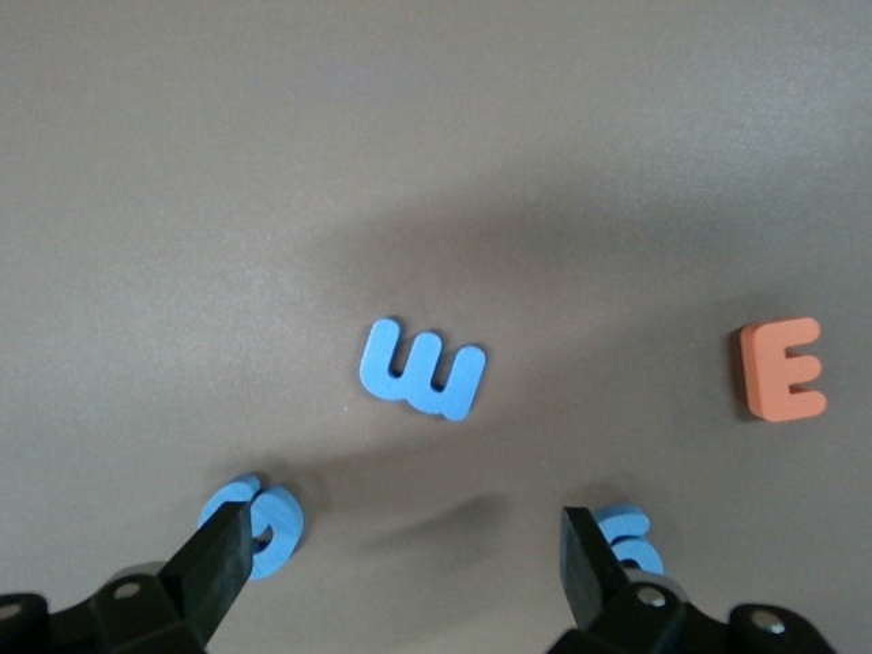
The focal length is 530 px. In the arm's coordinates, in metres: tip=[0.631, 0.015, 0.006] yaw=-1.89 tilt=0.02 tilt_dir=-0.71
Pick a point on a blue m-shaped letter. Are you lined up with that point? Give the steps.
Blue m-shaped letter: at (413, 384)
Going straight down, the gripper lands at: (409, 516)
Error right in the image ≈ 0.003 m
Error up in the image ≈ 0.046 m
Image right, in the arm's axes = (cos(yaw), sin(yaw)) = (cos(-1.89), sin(-1.89)) = (-0.314, -0.949)
Image up, in the arm's axes = (-sin(yaw), cos(yaw)) = (0.949, -0.314)
Move = error right × image right + error up × image up = 0.003 × (-0.314, -0.949) + 0.046 × (0.949, -0.314) = (0.043, -0.017) m
New position = tip + move = (0.631, 0.015) + (0.043, -0.017) = (0.674, -0.002) m
Length of the move = √(0.043² + (-0.017)²) = 0.046 m
Lined up (within 0.02 m)? 0.046 ≥ 0.02, so no
